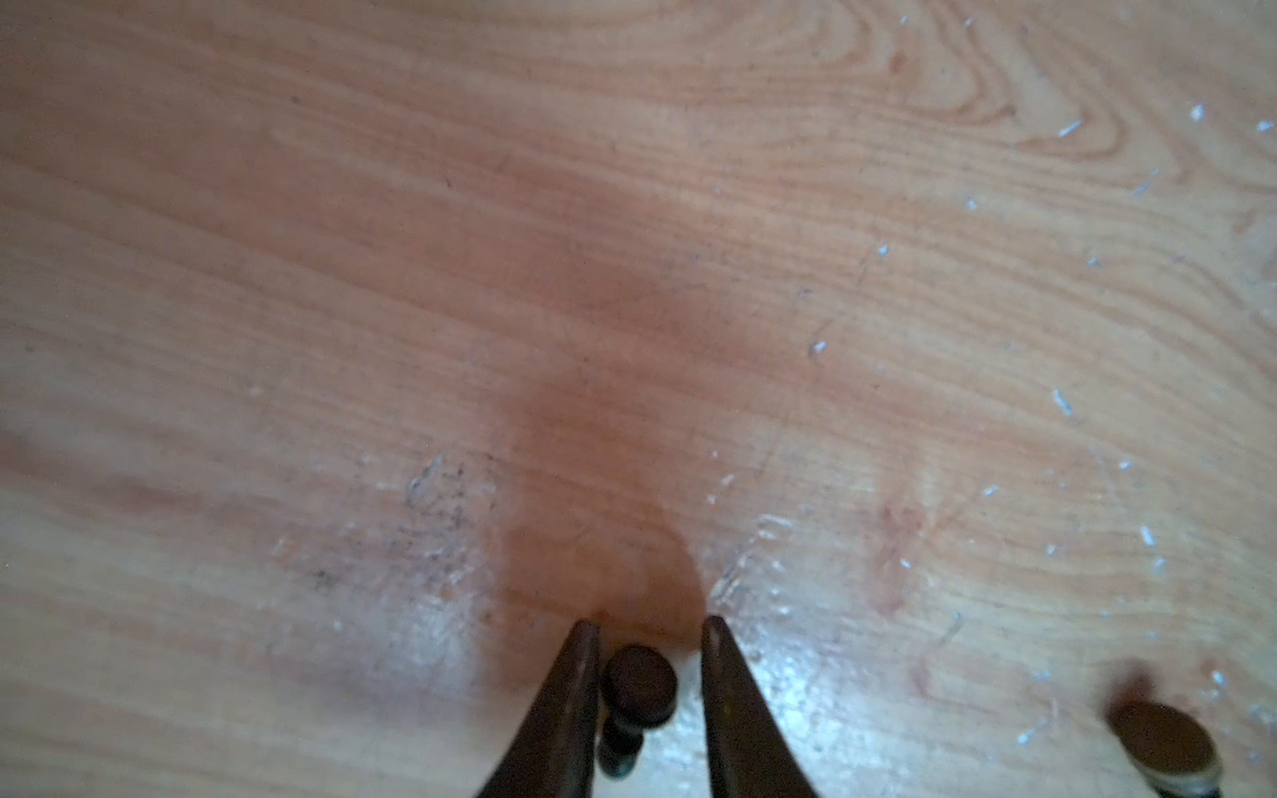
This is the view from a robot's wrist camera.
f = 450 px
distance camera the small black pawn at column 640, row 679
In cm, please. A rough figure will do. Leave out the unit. 9
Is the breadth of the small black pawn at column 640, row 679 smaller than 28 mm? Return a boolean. true
